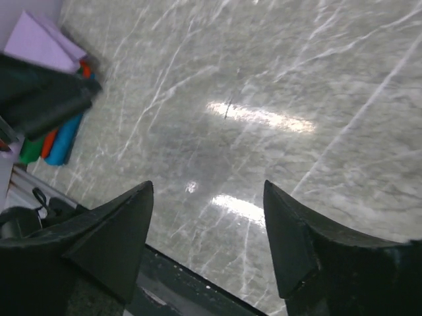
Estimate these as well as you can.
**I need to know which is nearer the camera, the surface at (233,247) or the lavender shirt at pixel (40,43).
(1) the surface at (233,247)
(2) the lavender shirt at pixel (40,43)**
1

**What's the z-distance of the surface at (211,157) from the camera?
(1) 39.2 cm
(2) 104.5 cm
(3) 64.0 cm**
1

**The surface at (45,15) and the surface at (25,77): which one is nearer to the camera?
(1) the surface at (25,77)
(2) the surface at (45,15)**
1

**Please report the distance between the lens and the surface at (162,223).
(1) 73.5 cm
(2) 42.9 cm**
2

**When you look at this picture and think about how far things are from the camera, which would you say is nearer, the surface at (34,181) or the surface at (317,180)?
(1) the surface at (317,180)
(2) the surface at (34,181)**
1

